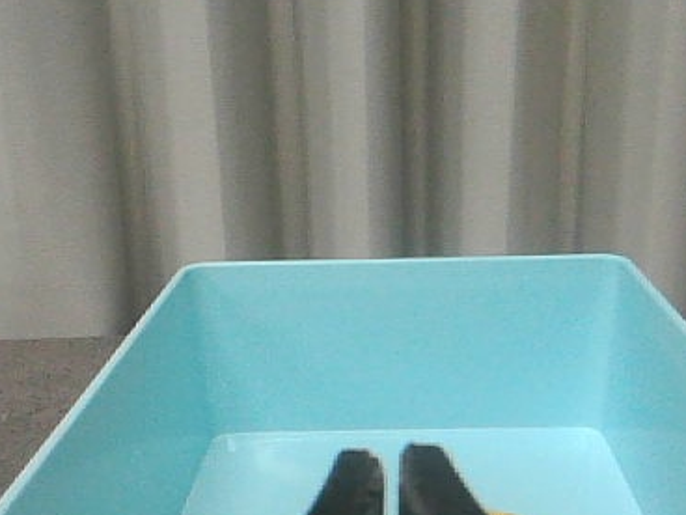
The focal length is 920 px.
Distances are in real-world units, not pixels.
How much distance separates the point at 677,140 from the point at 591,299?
217mm

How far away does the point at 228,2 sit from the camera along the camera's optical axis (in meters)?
0.653

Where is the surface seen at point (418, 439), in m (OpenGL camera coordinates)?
(0.042, -0.102, -0.508)

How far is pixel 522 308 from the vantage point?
499 mm

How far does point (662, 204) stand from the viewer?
0.666m

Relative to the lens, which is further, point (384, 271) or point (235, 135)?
point (235, 135)

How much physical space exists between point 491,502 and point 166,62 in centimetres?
39.0

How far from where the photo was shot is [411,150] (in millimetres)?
688

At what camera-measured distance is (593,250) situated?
2.323 ft

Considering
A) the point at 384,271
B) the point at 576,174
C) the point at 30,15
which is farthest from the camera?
the point at 576,174

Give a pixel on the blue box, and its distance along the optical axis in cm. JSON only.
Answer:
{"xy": [403, 355], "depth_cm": 50.9}

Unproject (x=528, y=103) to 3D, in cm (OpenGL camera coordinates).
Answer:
(13.3, 11.0, -66.1)

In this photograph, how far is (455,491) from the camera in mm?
96

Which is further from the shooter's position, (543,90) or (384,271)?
(543,90)

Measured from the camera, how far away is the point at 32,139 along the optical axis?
662 mm

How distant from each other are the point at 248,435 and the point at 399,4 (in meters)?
0.324

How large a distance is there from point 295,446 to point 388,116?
0.267 meters

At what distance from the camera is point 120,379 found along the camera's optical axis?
0.379 metres
